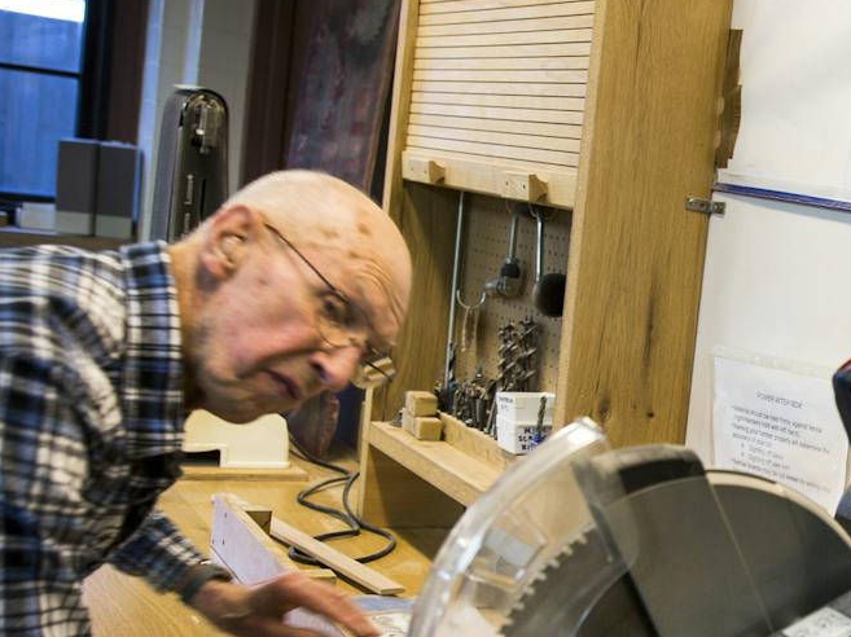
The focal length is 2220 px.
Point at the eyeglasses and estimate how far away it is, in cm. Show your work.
Pixel: (343, 324)
Endpoints: (273, 224), (382, 383)
Size in the image = sqrt((382 - 273)**2 + (383 - 224)**2) = 193 px
Actual size ~ 15.4 cm
Distance from the camera = focal length * actual size / size in the image = 2220 * 15.4 / 193 = 177.1 cm
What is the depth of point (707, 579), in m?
1.45
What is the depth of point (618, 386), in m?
2.42
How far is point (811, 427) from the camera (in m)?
2.29
